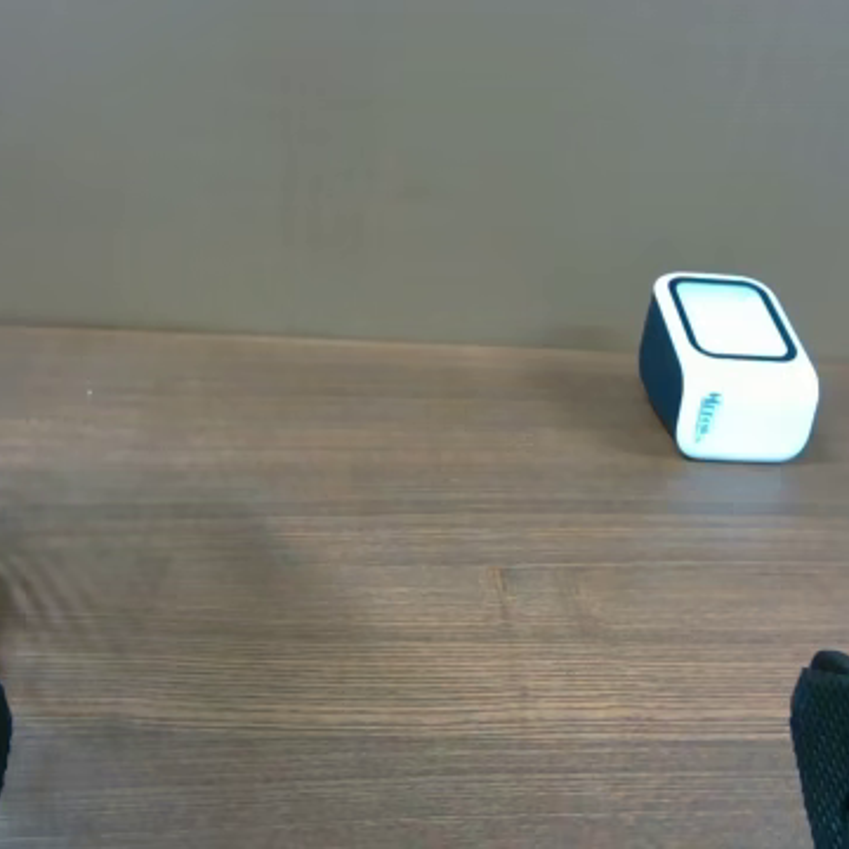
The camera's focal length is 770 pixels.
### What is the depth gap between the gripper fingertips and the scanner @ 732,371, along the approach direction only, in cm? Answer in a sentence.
Along the tool axis, the scanner @ 732,371 sits beyond the tool tip by 36.9 cm.

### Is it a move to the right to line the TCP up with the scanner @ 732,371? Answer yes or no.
Yes.

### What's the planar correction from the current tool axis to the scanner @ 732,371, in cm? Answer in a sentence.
It's 20.0 cm to the right and 10.5 cm down in the gripper's frame.

